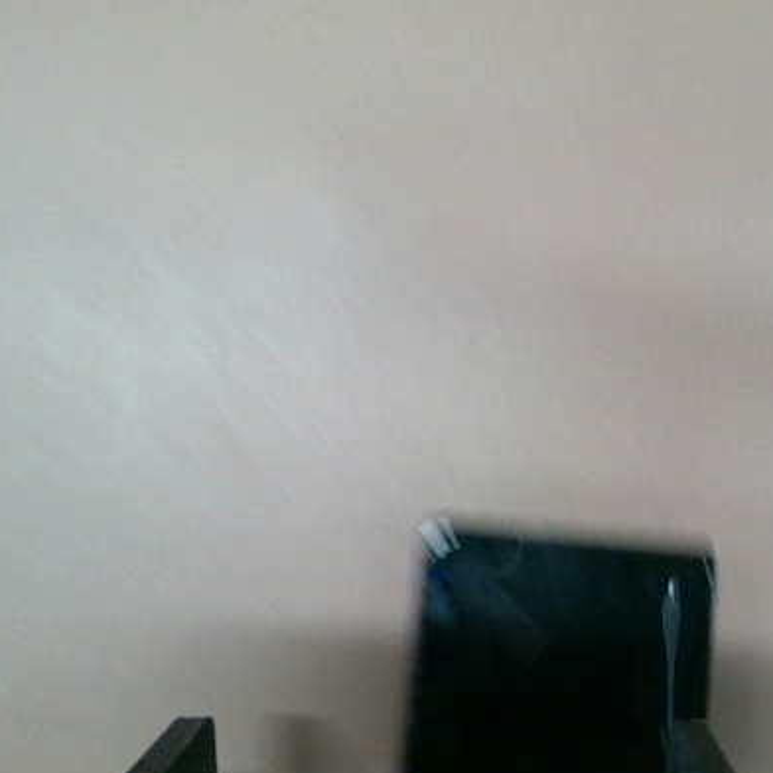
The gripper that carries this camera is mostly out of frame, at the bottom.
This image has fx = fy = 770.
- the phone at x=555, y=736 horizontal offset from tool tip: 2.3cm to the right.
